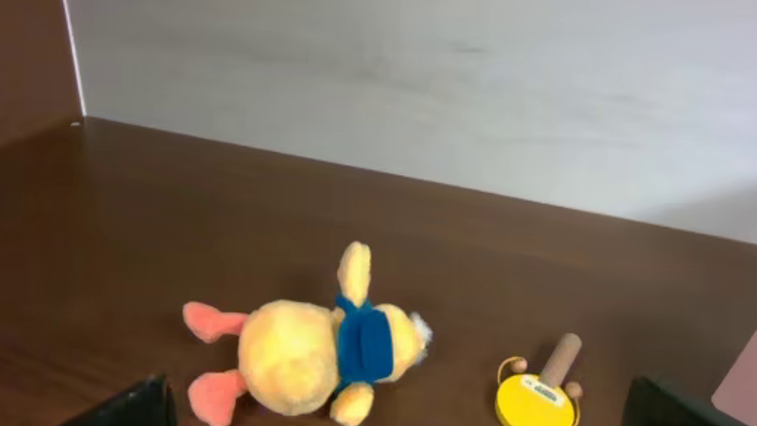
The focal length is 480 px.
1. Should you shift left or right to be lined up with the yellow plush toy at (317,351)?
left
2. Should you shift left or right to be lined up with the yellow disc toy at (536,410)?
right
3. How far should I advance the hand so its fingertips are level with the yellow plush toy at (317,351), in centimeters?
about 14 cm
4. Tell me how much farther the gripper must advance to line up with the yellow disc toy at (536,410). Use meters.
about 0.16 m
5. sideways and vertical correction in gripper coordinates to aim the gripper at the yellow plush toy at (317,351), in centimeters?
left: 5 cm / down: 11 cm
